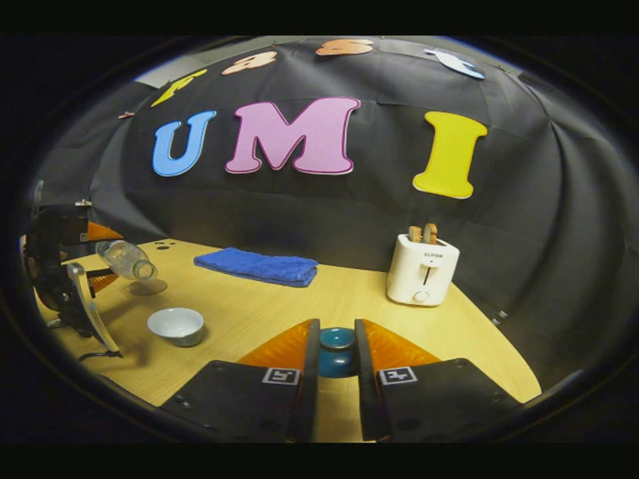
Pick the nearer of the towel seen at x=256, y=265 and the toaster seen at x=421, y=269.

toaster

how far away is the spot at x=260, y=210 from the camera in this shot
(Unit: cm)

58.0

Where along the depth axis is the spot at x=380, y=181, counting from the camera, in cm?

48.2

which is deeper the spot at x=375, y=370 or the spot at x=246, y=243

spot at x=246, y=243

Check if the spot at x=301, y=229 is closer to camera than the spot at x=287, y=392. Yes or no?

No

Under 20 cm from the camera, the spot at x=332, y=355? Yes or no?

Yes

